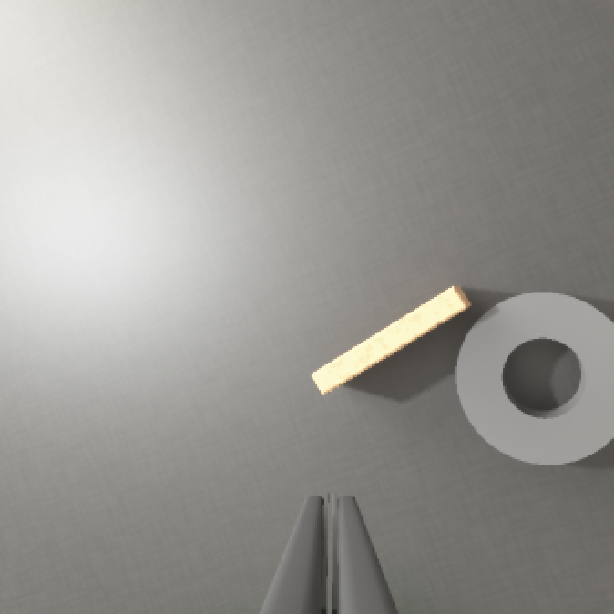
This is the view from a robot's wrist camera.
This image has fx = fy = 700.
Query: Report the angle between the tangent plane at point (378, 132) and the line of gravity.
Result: 90°
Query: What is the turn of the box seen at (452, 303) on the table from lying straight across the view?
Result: 32°
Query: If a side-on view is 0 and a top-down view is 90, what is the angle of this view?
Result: 73°
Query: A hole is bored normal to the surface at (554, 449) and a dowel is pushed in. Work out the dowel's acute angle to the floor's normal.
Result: 0°
